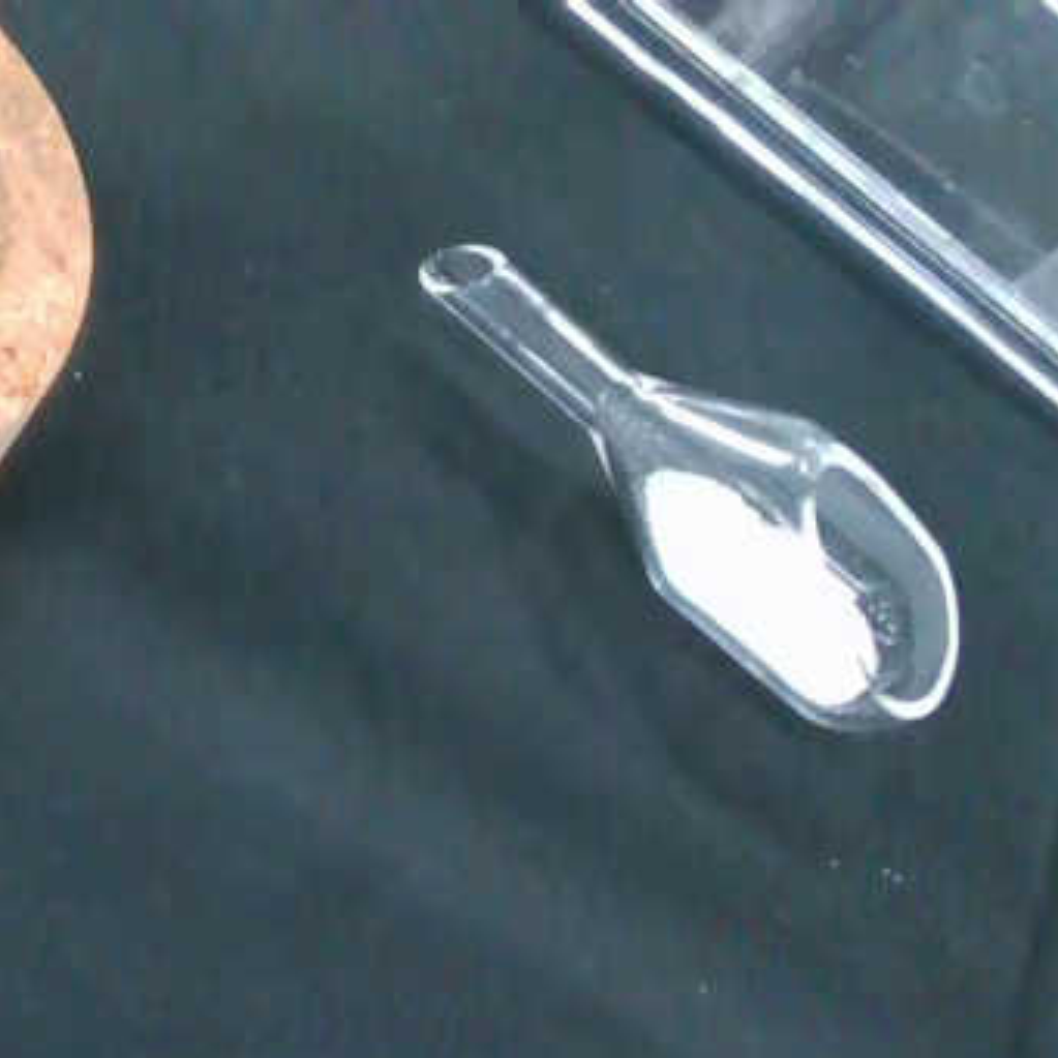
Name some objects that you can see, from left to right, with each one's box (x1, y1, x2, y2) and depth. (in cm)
- clear plastic scoop: [422, 245, 959, 732]; 30.5 cm
- white powder: [642, 472, 878, 707]; 30.7 cm

